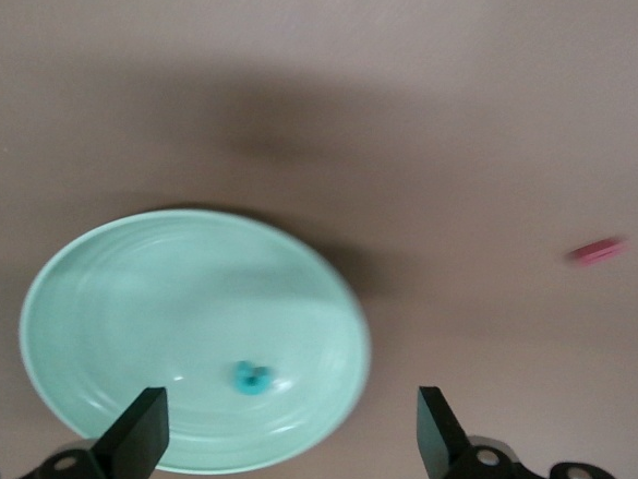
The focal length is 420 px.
Measured point to point, the surface at [581, 207] and the surface at [573, 285] are 55 millimeters apart.
Along the camera's viewing axis, the surface at [28, 325] is 231 millimeters out.
The scene depth at the surface at [573, 285] is 272 millimeters.
A straight line from the surface at [298, 469] to the surface at [324, 104] would be 279 millimeters long.
In camera coordinates, the surface at [287, 363] has a depth of 276 millimeters.
Of the surface at [581, 207] and the surface at [298, 469], the one with the larger depth is the surface at [298, 469].
The photo places the surface at [324, 104] at a depth of 213 millimeters.
